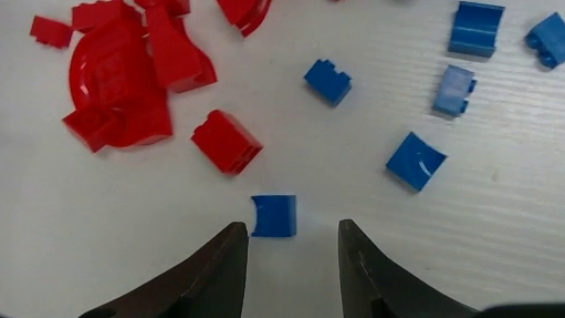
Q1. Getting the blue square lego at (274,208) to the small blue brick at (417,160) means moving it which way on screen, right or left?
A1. Right.

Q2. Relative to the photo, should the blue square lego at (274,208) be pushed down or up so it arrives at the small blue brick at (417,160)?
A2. Up.

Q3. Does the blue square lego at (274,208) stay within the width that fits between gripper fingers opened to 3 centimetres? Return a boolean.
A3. True

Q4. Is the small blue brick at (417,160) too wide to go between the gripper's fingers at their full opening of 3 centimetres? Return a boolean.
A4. False

